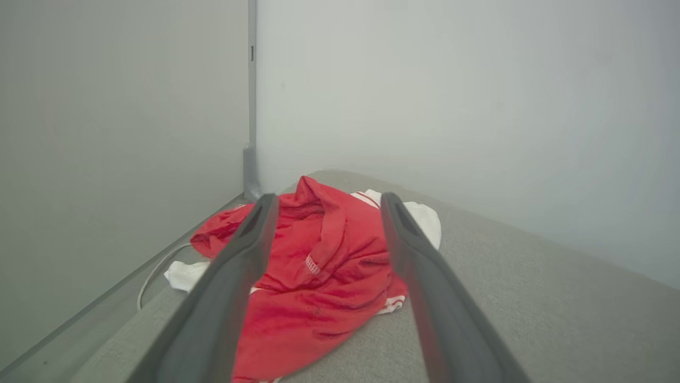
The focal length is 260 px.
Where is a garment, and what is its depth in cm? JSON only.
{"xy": [329, 283], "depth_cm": 25.5}
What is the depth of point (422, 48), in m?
0.528
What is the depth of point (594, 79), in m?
0.428
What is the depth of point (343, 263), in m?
0.266
